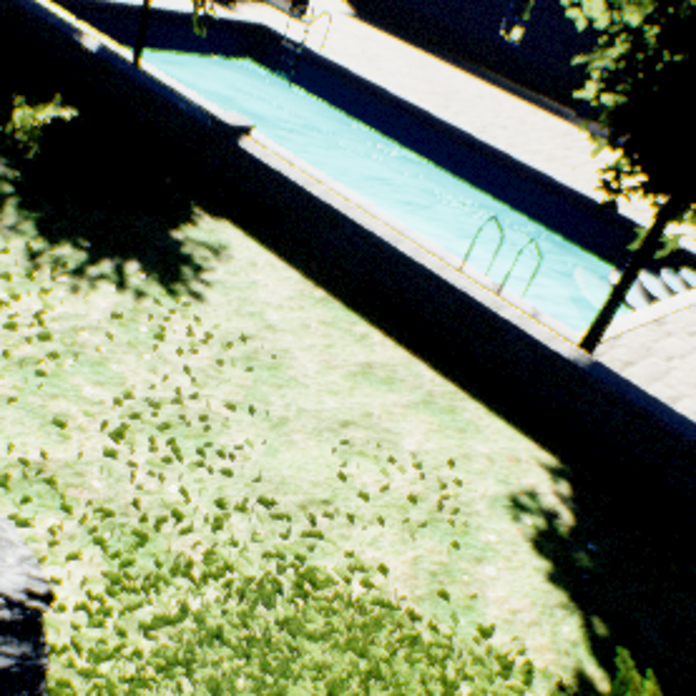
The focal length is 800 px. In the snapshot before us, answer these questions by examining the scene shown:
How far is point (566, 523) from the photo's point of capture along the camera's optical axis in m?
7.47

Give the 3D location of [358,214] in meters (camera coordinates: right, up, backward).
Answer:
(0.08, 1.59, -10.22)

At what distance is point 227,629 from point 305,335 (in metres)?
4.36

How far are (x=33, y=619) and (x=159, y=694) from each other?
88 centimetres

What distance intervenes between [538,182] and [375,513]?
47.4ft

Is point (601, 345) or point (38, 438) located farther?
point (601, 345)

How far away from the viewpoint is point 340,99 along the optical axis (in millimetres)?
22584

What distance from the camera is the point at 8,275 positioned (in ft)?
25.3

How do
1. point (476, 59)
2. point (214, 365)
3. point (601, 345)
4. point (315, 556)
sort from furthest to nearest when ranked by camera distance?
point (476, 59) > point (601, 345) > point (214, 365) > point (315, 556)

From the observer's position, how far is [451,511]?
23.0 feet

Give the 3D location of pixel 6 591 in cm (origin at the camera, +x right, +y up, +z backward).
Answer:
(-179, -127, -394)

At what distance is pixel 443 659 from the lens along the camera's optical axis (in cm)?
548

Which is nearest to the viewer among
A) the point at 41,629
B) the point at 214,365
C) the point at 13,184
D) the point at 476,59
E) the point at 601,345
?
the point at 41,629

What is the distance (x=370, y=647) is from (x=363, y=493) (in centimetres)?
163

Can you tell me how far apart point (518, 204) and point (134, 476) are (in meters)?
15.7

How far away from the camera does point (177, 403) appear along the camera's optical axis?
22.8ft

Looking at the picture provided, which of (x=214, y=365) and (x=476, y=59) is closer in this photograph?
(x=214, y=365)

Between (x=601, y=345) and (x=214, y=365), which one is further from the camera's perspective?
(x=601, y=345)

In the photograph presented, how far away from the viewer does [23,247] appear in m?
8.39

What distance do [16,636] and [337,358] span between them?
5.19 metres

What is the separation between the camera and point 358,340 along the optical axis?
9.19 m

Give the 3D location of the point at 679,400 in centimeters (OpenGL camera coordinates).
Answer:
(424, -74, -1083)

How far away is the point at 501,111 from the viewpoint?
2452cm
